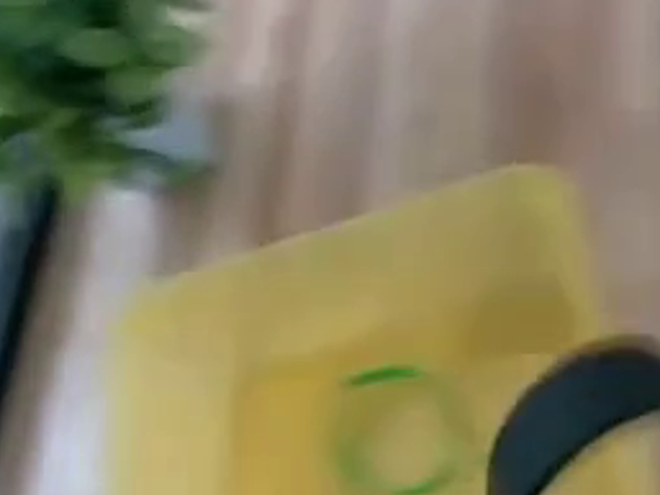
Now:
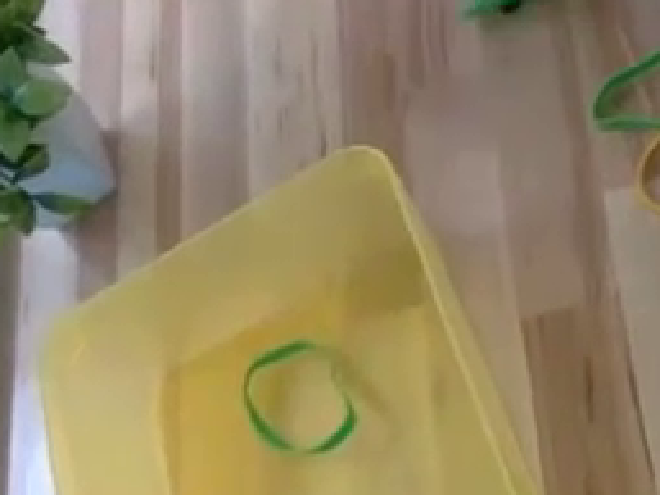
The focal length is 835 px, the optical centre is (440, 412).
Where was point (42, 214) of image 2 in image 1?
[141, 172]
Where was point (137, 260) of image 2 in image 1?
[232, 243]
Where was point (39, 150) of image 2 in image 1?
[154, 102]
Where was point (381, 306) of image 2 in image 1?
[502, 347]
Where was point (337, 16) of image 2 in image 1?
[497, 27]
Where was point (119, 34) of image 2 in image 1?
[249, 1]
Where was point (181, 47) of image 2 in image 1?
[316, 27]
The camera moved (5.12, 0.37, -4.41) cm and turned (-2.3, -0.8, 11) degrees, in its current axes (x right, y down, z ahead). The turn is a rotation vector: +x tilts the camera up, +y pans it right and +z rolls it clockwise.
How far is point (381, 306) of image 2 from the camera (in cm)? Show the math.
In image 1: (502, 347)
Lens distortion: small
Without the rotation = (502, 347) rotated by (2.3, 0.8, -11) degrees = (497, 301)
Shift in x = 497 - 381 = 116 px
Pixels from centre = 497 - 440 = 57 px
Depth = (focal length * move right - pixels from centre * move ahead) / shift = (835 * 5.12 - 57 * (-4.41)) / 116 = (4275.2 - (-251.37)) / 116 = 4526.57 / 116 = 39.0 cm
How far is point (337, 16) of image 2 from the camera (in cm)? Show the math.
In image 1: (497, 27)
Lens distortion: small
Without the rotation = (497, 27) rotated by (2.3, 0.8, -11) degrees = (431, -19)
Shift in x = 431 - 337 = 94 px
Pixels from centre = 431 - 440 = -9 px
Depth = (focal length * move right - pixels from centre * move ahead) / shift = (835 * 5.12 - (-9) * (-4.41)) / 94 = (4275.2 - 39.69) / 94 = 4235.51 / 94 = 45.1 cm
